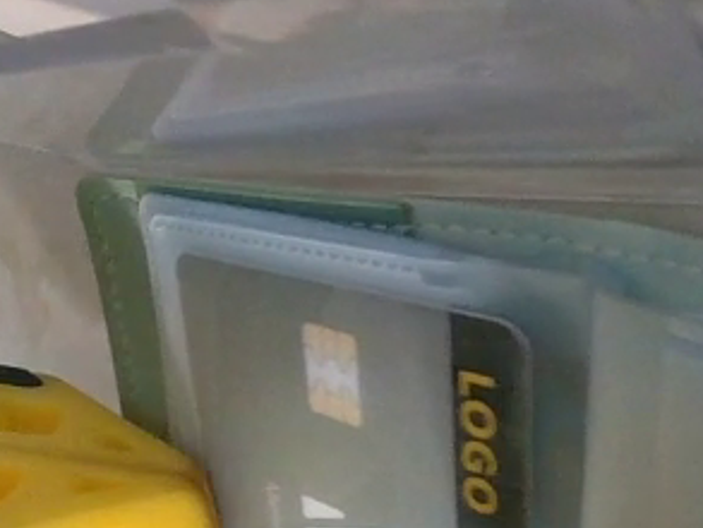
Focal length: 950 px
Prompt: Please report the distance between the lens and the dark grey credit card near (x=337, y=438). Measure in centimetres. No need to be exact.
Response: It's roughly 11 cm from the lens.

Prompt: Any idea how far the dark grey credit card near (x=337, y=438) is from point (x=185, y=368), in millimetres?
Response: Close to 31 mm.

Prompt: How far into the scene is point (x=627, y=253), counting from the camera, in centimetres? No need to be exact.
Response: About 8 cm.

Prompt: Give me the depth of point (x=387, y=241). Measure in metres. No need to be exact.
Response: Point (x=387, y=241) sits about 0.10 m away.

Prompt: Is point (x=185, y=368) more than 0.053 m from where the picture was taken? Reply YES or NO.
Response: YES

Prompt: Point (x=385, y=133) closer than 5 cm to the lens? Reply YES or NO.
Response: NO

